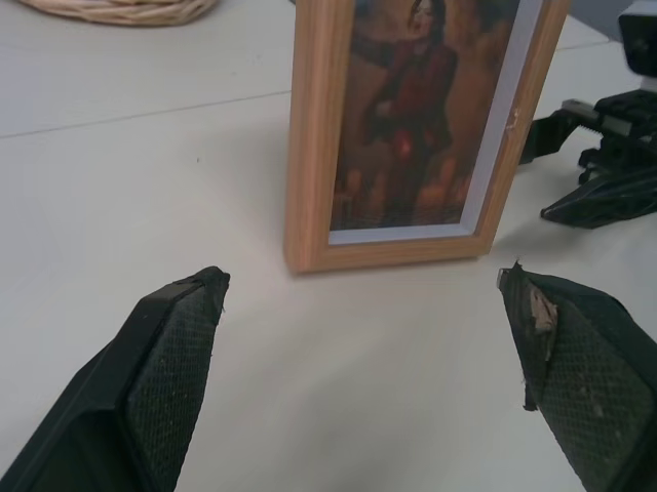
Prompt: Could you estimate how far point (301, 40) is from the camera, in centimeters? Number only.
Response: 16.2

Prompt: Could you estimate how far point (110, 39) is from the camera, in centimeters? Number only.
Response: 36.3

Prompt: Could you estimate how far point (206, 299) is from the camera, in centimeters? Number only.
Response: 9.1

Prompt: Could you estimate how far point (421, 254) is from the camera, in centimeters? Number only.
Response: 22.2

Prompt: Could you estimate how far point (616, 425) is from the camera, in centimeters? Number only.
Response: 6.2

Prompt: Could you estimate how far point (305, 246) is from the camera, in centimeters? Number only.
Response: 19.8

